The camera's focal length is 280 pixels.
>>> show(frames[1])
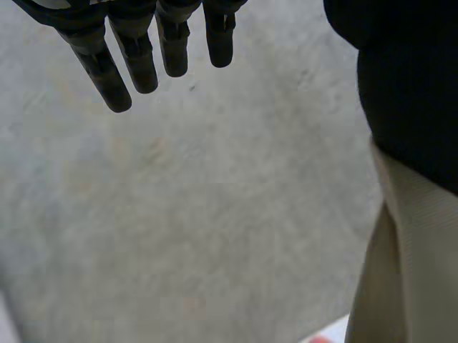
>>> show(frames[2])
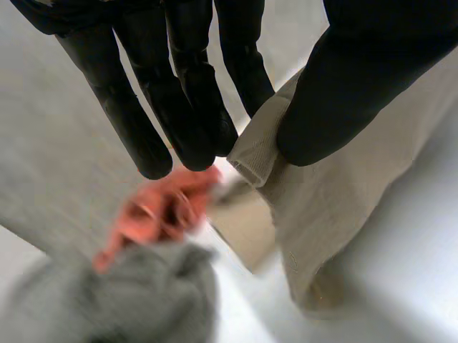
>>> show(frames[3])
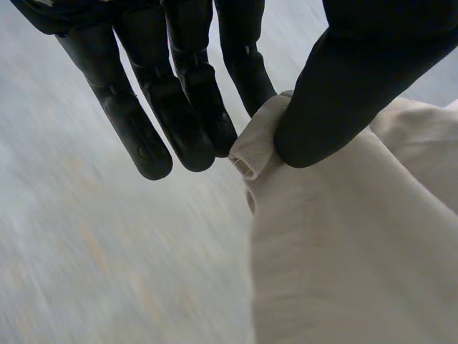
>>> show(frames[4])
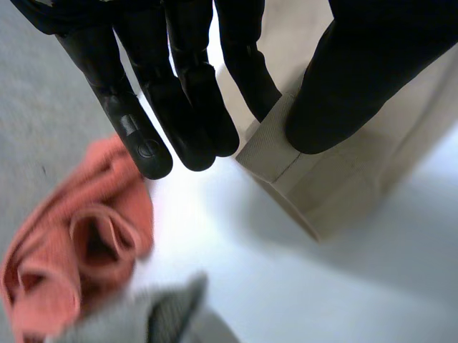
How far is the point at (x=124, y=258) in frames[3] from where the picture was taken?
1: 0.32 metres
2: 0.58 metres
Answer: 2: 0.58 metres
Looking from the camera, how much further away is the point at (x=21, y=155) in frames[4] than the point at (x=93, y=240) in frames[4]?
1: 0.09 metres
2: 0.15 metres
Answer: 2: 0.15 metres
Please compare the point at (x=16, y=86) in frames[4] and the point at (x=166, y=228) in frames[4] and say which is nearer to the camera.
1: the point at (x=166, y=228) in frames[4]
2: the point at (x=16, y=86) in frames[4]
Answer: 1: the point at (x=166, y=228) in frames[4]
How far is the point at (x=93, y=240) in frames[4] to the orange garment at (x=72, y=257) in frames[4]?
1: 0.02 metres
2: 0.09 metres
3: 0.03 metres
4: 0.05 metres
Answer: 4: 0.05 metres
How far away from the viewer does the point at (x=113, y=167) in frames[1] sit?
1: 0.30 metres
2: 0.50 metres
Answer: 2: 0.50 metres
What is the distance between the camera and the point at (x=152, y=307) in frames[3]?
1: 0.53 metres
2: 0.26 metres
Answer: 1: 0.53 metres
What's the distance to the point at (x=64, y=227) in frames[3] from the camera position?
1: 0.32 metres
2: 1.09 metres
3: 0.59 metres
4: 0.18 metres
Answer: 3: 0.59 metres
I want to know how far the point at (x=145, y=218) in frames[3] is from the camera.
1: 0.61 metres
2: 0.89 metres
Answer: 1: 0.61 metres
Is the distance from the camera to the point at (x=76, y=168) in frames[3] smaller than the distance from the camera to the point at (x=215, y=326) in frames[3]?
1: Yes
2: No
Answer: 2: No
